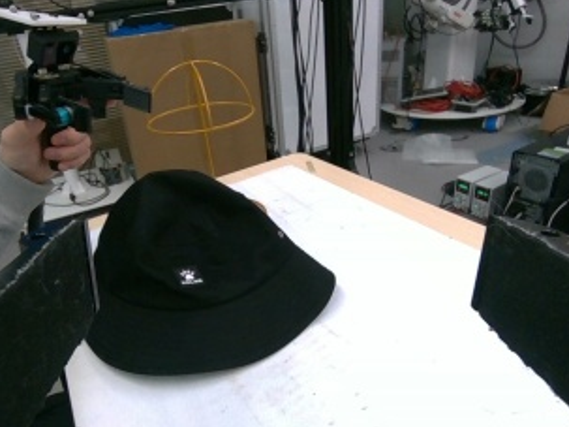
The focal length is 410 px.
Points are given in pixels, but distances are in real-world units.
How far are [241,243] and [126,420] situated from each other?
0.223 m

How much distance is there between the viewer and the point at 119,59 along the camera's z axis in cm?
162.8

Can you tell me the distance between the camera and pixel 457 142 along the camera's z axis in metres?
2.884

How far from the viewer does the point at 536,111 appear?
3218 millimetres

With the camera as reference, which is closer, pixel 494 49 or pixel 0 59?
pixel 0 59

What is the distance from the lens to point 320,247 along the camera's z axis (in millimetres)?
592

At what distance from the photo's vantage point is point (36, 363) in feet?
0.214

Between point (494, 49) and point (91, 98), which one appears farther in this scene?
point (494, 49)

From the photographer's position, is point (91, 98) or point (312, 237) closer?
point (91, 98)

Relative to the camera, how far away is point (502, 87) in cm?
325.6

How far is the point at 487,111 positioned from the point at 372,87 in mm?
797

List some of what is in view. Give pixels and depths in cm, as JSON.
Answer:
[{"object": "hat", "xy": [205, 273], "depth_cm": 46.1}]

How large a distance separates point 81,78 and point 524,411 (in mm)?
504

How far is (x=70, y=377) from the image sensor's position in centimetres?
40.0

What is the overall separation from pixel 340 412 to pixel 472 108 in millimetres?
3114

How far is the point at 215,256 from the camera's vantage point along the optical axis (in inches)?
18.73

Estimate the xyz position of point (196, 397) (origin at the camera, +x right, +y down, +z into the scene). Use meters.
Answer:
(-0.083, 0.172, 0.373)

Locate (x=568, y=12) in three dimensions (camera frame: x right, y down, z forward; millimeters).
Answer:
(1950, -1395, 3061)
